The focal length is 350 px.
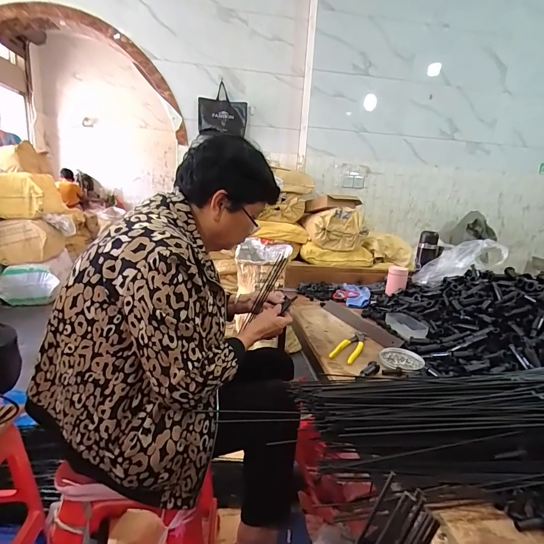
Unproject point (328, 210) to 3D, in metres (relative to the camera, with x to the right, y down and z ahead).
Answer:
(0.359, -0.390, 2.208)

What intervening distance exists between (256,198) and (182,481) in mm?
624

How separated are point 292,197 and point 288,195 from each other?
0.104 feet

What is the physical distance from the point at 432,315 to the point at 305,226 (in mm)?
1474

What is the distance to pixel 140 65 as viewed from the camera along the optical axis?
92.43 inches

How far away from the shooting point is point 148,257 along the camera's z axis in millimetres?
632

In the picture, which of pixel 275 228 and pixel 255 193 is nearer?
pixel 255 193

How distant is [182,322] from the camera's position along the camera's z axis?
0.641m

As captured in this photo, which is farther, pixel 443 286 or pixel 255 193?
pixel 443 286

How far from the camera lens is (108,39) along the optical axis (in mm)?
2152

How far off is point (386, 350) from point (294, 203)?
1613 millimetres

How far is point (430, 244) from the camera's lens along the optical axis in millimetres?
1205

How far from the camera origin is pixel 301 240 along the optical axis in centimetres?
229.8

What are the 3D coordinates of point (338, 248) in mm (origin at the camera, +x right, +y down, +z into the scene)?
(413, -146, 2167)

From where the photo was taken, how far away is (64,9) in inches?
84.93

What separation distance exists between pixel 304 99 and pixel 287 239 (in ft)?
3.420

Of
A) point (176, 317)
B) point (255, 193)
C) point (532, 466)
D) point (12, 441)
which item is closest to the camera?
point (532, 466)

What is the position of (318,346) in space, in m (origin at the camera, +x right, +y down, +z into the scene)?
(0.107, 0.172, 0.806)

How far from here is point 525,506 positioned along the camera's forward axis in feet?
1.339

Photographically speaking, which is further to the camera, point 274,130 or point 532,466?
point 274,130

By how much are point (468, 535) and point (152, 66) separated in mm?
2856

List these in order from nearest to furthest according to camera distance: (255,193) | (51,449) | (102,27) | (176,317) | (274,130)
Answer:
(176,317) → (255,193) → (51,449) → (102,27) → (274,130)

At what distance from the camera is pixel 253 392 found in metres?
0.854
